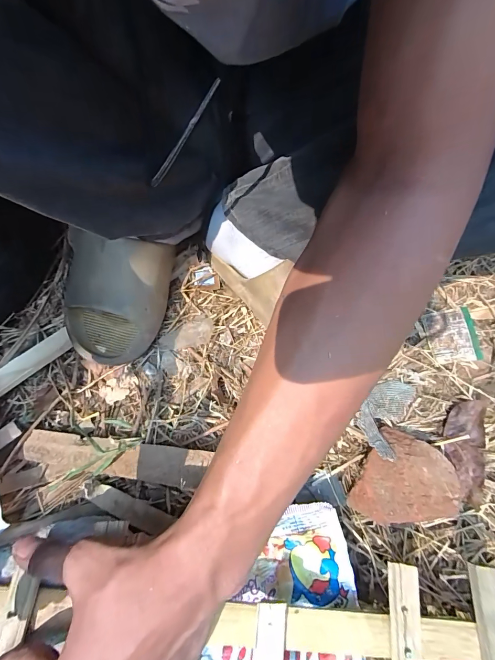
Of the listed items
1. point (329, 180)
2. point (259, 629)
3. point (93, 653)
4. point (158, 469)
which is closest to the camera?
point (93, 653)

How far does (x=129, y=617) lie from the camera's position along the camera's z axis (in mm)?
176

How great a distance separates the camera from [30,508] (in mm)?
316

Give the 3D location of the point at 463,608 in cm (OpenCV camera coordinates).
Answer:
(16.5, 21.3, 25.0)

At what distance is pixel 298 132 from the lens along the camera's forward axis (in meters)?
0.29

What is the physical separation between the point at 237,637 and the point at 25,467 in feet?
0.88

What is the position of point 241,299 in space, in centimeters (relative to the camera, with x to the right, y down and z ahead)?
(-0.8, -3.8, 41.3)

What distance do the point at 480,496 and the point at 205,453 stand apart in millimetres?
249

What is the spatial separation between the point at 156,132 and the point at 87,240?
0.16m

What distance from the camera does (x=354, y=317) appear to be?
15.7 cm

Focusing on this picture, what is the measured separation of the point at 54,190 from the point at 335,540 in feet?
1.09

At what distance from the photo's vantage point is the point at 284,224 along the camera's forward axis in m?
0.28

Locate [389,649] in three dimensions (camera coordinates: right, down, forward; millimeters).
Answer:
(93, 208, 213)

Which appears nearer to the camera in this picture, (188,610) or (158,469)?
(188,610)

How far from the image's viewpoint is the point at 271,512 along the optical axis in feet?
0.59

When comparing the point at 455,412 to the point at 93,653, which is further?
the point at 455,412

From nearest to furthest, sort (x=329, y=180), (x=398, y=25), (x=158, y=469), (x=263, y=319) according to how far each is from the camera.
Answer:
1. (x=398, y=25)
2. (x=329, y=180)
3. (x=158, y=469)
4. (x=263, y=319)

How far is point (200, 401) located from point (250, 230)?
191 millimetres

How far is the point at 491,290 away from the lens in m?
0.37

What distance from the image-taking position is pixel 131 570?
0.19 metres

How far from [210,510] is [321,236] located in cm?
16.1

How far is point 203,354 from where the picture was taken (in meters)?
0.40

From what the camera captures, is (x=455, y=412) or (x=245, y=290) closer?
(x=455, y=412)
